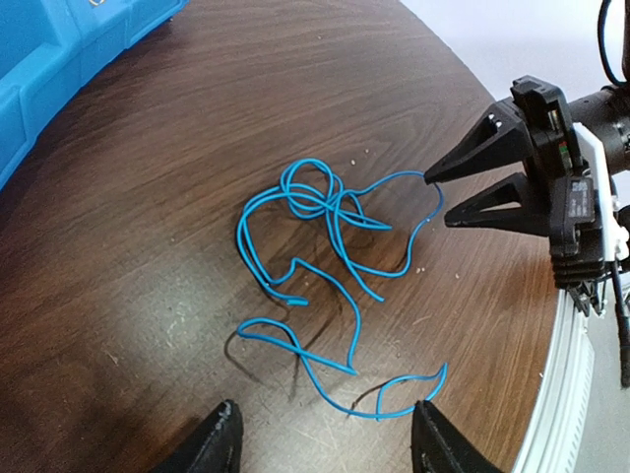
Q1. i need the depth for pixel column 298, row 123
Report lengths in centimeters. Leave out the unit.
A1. 22.4

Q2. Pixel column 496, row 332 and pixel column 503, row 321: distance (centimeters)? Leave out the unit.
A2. 1.7

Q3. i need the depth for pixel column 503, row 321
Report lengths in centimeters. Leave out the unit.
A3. 25.7

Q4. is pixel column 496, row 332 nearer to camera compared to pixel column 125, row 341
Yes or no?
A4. no

